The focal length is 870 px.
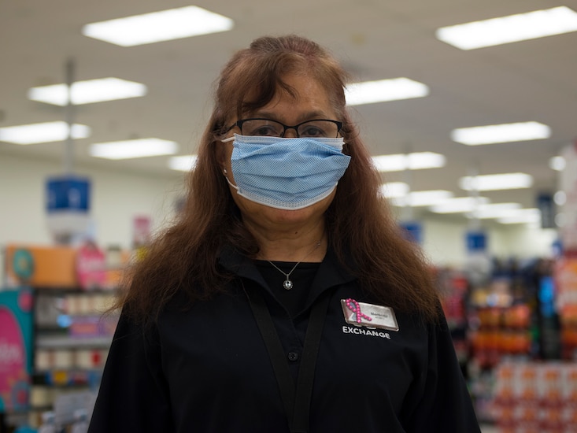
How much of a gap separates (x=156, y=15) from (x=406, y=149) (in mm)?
7997

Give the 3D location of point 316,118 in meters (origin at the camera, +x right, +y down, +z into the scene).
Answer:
(0.06, -0.20, 1.75)

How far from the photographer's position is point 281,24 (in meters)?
8.52

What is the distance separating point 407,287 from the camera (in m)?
1.79

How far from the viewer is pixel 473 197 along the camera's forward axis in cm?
1758

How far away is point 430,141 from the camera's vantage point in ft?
49.1

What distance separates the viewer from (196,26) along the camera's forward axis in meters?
8.50

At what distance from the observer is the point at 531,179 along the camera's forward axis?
764 inches

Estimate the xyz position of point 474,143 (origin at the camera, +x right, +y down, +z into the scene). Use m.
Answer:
(3.23, -1.27, 15.06)

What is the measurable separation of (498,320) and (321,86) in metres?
12.9

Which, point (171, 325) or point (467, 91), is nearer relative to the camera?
point (171, 325)

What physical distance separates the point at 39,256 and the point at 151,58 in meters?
2.67

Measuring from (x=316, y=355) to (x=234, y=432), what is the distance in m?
0.21

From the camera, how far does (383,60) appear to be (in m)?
9.75

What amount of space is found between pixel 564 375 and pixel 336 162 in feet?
23.3

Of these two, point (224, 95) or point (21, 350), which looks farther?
point (21, 350)

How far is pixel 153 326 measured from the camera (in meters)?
1.71

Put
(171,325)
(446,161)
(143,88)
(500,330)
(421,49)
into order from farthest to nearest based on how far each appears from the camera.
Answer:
(446,161), (500,330), (143,88), (421,49), (171,325)

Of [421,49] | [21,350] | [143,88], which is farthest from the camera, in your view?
[143,88]

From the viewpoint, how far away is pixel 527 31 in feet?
28.4

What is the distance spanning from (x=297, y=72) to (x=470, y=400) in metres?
0.77

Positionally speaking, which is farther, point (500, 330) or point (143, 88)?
point (500, 330)

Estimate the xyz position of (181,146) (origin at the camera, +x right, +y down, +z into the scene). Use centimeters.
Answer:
(-194, -128, 1570)
